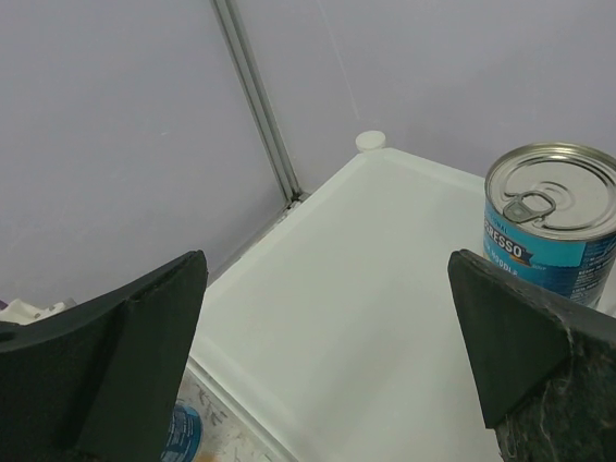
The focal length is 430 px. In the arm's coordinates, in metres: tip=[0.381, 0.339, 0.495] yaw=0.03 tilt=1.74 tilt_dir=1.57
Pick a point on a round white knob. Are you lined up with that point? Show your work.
Round white knob: pixel (368, 141)
Going straight down, the gripper lands at: (391, 453)
Offset right in the picture ≈ 0.009 m (measured in the arm's xy plane; from this camera angle, the point appears left of the landing spot)
Offset up in the picture ≈ 0.327 m
Picture right, in the arm's axes = (cos(yaw), sin(yaw)) = (cos(0.03), sin(0.03)) = (1.000, 0.030)
Picture up, in the arm's axes = (-sin(yaw), cos(yaw)) = (-0.030, 1.000)
Move = offset right · picture right + offset up · picture up = 0.009 · (1.000, 0.030) + 0.327 · (-0.030, 1.000) = (-0.001, 0.327) m
Target = tip + move = (0.381, 0.339) + (-0.001, 0.327) = (0.380, 0.666) m
Length of the move = √((-0.001)² + 0.327²) = 0.327 m
Lined up (within 0.02 m)? 0.327 ≥ 0.02, so no
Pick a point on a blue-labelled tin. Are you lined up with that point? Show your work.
Blue-labelled tin: pixel (562, 201)
Going straight down, the gripper lands at: (391, 453)
Offset right in the picture ≈ 0.126 m
Offset up in the picture ≈ 0.096 m
Picture right, in the arm's axes = (cos(yaw), sin(yaw)) = (cos(0.03), sin(0.03)) = (1.000, 0.030)
Picture up, in the arm's axes = (-sin(yaw), cos(yaw)) = (-0.030, 1.000)
Move = offset right · picture right + offset up · picture up = 0.126 · (1.000, 0.030) + 0.096 · (-0.030, 1.000) = (0.123, 0.100) m
Target = tip + move = (0.381, 0.339) + (0.123, 0.100) = (0.504, 0.439) m
Length of the move = √(0.123² + 0.100²) = 0.159 m
Lined up (within 0.02 m)? 0.159 ≥ 0.02, so no
